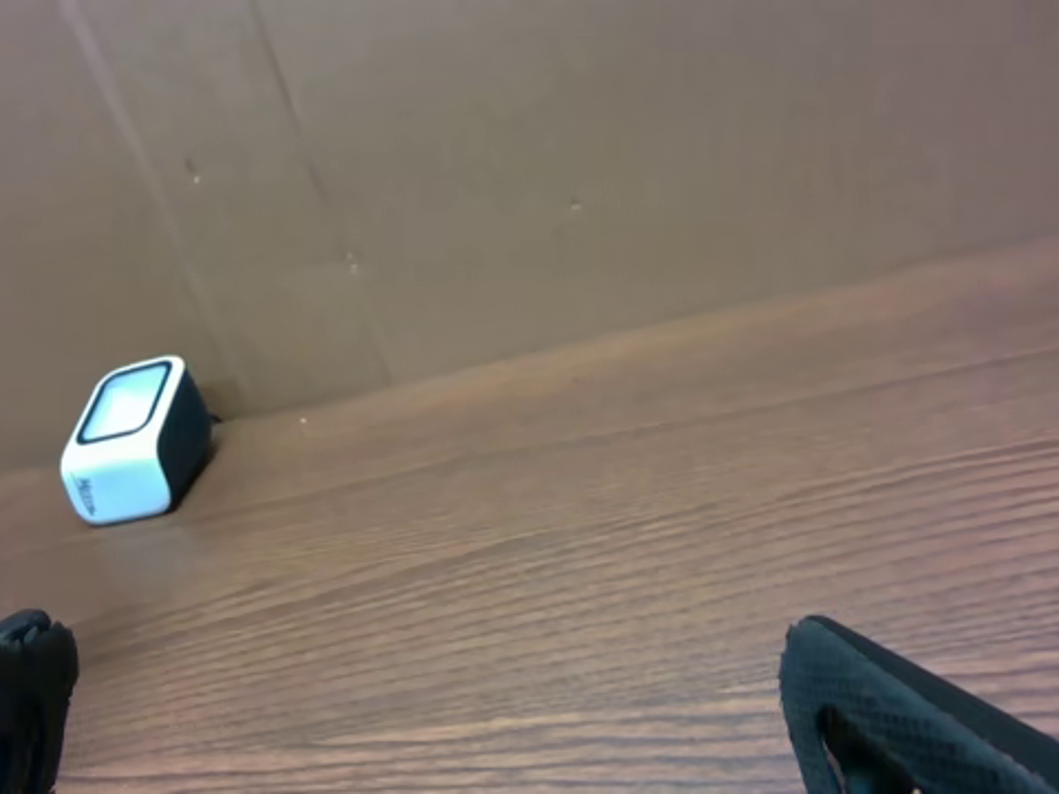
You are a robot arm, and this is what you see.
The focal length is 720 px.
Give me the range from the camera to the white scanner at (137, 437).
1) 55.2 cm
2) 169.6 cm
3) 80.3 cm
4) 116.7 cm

1

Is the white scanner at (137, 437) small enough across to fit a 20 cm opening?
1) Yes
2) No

1

